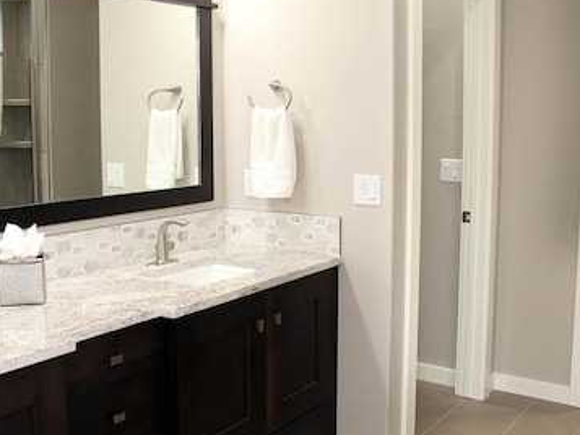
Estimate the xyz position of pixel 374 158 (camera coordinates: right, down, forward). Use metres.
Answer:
(0.33, -0.23, 2.92)

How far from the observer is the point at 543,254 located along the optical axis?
3.87 m

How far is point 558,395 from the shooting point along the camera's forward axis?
3.92 meters

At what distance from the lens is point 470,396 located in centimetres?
396

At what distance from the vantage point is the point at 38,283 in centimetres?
221

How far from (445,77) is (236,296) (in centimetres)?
199

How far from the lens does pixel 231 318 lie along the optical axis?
8.20 feet

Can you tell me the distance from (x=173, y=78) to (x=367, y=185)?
3.02ft

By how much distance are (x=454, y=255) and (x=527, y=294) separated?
1.34 feet

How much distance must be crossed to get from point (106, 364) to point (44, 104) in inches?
38.7

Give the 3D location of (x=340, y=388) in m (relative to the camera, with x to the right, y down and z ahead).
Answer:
(0.20, 0.71, 3.12)

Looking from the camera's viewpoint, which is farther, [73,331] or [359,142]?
[359,142]

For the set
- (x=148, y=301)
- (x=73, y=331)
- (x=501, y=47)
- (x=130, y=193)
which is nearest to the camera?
(x=73, y=331)

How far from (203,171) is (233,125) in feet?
0.82

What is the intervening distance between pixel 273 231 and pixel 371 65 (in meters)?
0.82

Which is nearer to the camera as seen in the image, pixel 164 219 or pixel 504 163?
pixel 164 219

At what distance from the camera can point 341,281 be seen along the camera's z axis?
307 centimetres

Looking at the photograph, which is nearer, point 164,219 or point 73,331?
point 73,331

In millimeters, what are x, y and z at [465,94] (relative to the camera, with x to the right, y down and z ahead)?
(875, -617, 3787)

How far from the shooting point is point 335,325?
3.07 meters

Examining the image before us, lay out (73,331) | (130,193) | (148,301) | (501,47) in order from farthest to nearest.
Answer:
1. (501,47)
2. (130,193)
3. (148,301)
4. (73,331)

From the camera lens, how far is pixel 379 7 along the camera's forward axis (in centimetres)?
284

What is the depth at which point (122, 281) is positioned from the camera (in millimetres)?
2573
